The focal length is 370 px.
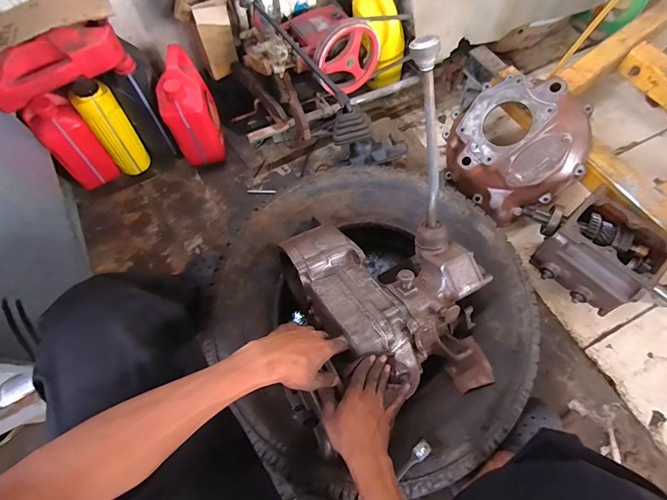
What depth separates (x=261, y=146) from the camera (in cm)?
113.7

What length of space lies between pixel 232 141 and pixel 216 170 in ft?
0.374

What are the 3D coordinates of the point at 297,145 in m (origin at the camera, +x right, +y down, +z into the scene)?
(-0.111, -0.324, 1.128)

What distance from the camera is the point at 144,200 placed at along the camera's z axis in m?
1.080

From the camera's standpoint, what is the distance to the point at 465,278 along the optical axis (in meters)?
0.668

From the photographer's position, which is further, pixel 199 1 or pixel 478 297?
pixel 199 1

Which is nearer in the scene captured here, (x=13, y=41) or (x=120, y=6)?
(x=13, y=41)

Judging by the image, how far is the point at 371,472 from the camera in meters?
0.433

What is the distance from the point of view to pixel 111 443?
0.338 m

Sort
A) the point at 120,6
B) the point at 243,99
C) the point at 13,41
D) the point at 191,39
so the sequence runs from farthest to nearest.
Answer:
the point at 243,99 > the point at 191,39 > the point at 120,6 > the point at 13,41

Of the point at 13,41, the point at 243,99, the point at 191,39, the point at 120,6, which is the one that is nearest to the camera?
the point at 13,41

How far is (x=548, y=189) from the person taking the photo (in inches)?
36.55

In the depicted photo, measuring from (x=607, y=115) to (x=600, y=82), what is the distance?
12.6 cm

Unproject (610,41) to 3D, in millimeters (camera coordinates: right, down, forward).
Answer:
(822, -620, 1087)

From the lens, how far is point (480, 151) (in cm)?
88.9

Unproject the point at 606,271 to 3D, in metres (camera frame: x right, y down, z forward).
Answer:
(0.596, 0.048, 0.800)

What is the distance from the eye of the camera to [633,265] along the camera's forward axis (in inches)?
31.69

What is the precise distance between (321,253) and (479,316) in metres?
0.357

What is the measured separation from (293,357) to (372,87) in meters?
0.957

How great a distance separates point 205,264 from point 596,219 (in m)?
0.933

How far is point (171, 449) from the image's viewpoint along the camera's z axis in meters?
0.370

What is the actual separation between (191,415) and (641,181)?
3.632 ft

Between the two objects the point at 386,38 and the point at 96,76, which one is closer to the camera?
the point at 96,76
